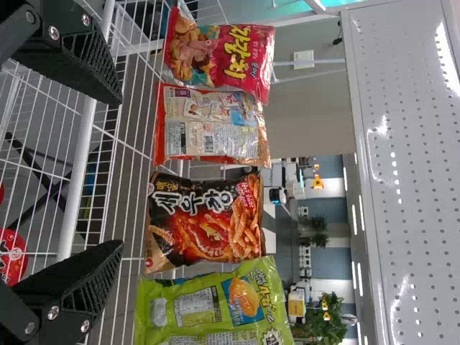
Q1. Can you estimate how long the black-and-orange bag at x=205, y=223 is (meters)? Answer in a sentence.
A1. It's 0.189 meters long.

Q2. Teleop here, how wide is the black-and-orange bag at x=205, y=223 so I can set the jaws (meters)? Tell me briefly.
A2. Something like 0.132 meters.

Q3. What distance separates the black-and-orange bag at x=205, y=223 from the camera (meters)? Answer in a sentence.
A3. Its depth is about 0.454 meters.

